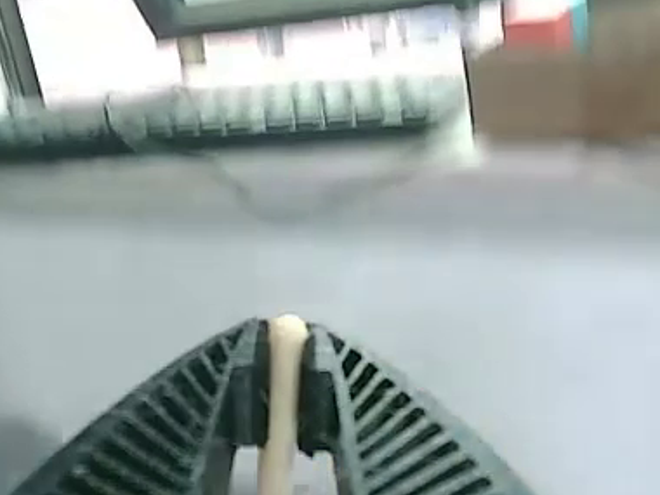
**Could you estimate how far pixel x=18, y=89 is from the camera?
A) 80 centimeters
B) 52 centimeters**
A

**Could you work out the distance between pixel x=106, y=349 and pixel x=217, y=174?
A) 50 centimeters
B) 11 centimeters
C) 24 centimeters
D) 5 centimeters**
C

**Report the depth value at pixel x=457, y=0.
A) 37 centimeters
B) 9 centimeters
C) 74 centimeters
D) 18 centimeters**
C

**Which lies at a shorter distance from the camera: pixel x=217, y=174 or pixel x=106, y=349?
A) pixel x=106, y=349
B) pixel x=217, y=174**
B

